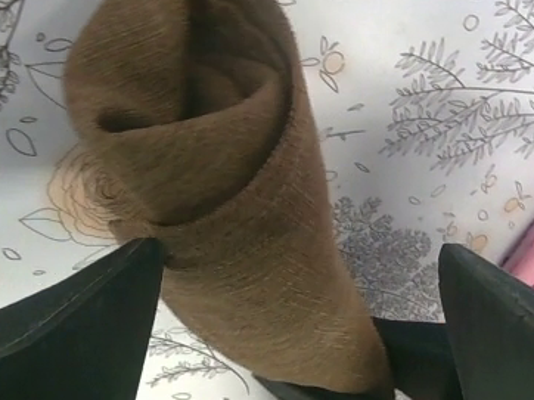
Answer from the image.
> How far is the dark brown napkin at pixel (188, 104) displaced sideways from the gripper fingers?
left: 2.9 cm
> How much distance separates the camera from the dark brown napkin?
15.1 cm
